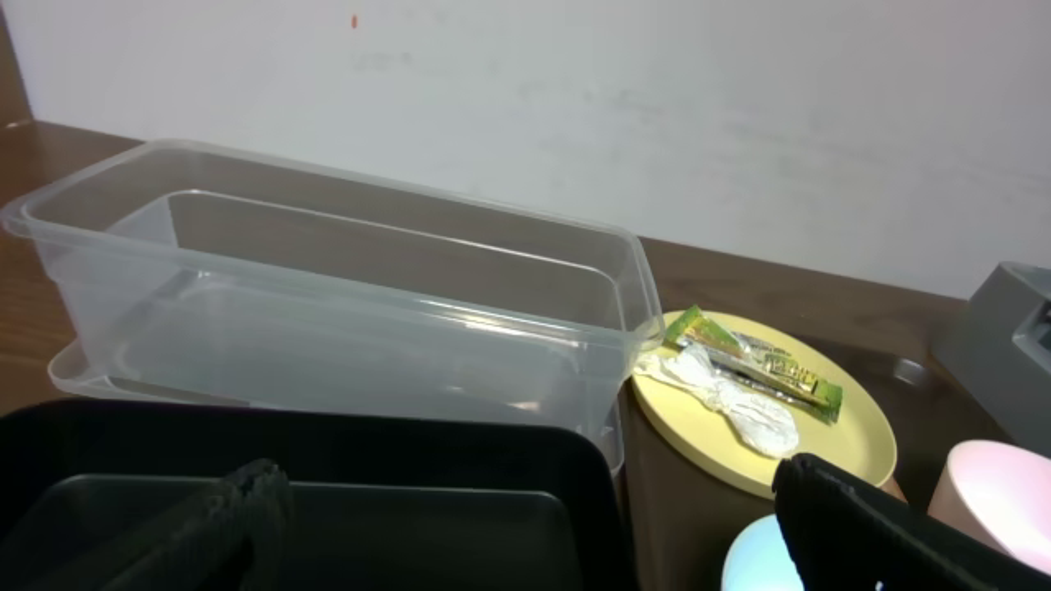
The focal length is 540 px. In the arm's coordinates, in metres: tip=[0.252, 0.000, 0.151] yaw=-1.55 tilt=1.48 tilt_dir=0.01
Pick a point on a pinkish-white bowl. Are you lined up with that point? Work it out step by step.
Pinkish-white bowl: at (994, 494)
Where the gripper would land if lowered straight down: below the picture
Offset right in the picture ≈ 0.319 m
Offset up in the picture ≈ 0.151 m
Picture right, in the arm's axes = (cos(yaw), sin(yaw)) = (cos(-1.55), sin(-1.55)) = (0.021, -1.000)
Picture up, in the arm's axes = (-sin(yaw), cos(yaw)) = (1.000, 0.021)
Move = offset right × picture right + offset up × picture up = 0.319 × (0.021, -1.000) + 0.151 × (1.000, 0.021) = (0.158, -0.316) m
New position = tip + move = (0.252, 0.000) + (0.158, -0.316) = (0.410, -0.316) m
Length of the move = √(0.158² + (-0.316)²) = 0.353 m
Lined up (within 0.02 m)? 0.353 ≥ 0.02, so no
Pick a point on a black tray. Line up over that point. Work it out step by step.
Black tray: at (330, 468)
Where the gripper would land if lowered straight down: below the picture
Offset right in the picture ≈ -0.070 m
Offset up in the picture ≈ 0.119 m
Picture right, in the arm's axes = (cos(yaw), sin(yaw)) = (cos(-1.55), sin(-1.55)) = (0.021, -1.000)
Picture up, in the arm's axes = (-sin(yaw), cos(yaw)) = (1.000, 0.021)
Move = offset right × picture right + offset up × picture up = -0.070 × (0.021, -1.000) + 0.119 × (1.000, 0.021) = (0.118, 0.072) m
New position = tip + move = (0.252, 0.000) + (0.118, 0.072) = (0.370, 0.072) m
Length of the move = √(0.118² + 0.072²) = 0.138 m
Lined up before moving (within 0.02 m)? 0.138 ≥ 0.02, so no
